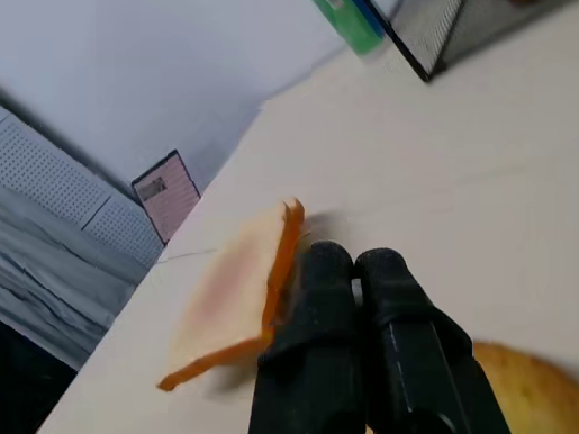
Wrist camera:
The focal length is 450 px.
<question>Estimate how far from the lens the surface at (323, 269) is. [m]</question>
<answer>0.08m.</answer>
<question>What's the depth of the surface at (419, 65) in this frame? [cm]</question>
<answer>37cm.</answer>
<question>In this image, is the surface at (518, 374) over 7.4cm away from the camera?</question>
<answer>Yes.</answer>
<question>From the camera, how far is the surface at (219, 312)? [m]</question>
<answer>0.29m.</answer>
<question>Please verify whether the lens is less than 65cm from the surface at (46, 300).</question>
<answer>No.</answer>
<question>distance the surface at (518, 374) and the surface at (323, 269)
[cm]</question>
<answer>10cm.</answer>
